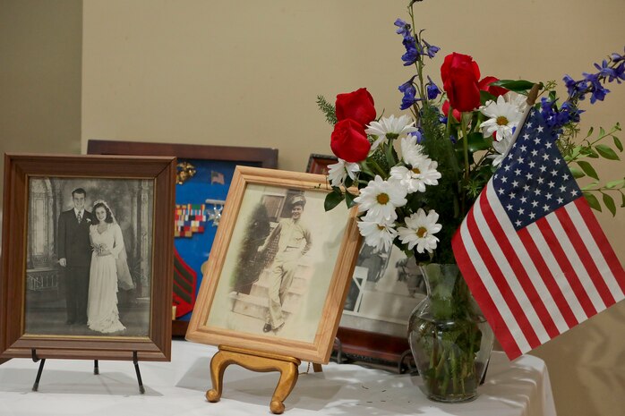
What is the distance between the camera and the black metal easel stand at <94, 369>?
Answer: 1869 millimetres
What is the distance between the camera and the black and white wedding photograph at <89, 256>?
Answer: 1777 millimetres
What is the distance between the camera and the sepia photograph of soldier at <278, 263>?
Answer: 1795 millimetres
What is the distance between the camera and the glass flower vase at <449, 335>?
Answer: 1722 millimetres
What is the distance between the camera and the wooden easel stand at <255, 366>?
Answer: 1743 millimetres
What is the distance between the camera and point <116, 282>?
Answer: 1776 millimetres
